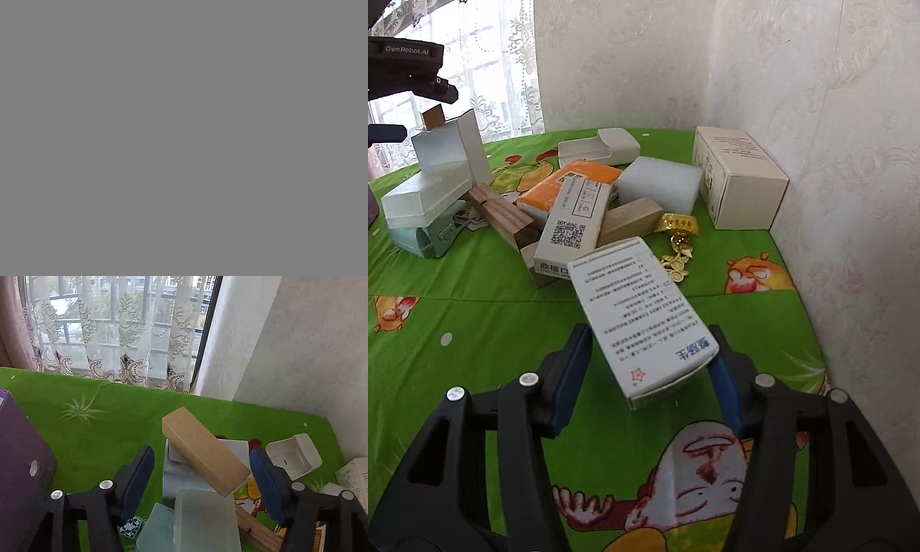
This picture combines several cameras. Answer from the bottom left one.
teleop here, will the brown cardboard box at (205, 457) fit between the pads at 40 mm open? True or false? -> True
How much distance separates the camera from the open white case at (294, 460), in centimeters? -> 23.2 cm
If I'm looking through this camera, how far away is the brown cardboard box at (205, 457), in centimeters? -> 10.6 cm
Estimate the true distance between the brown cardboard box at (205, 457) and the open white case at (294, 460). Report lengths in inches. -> 7.5 in
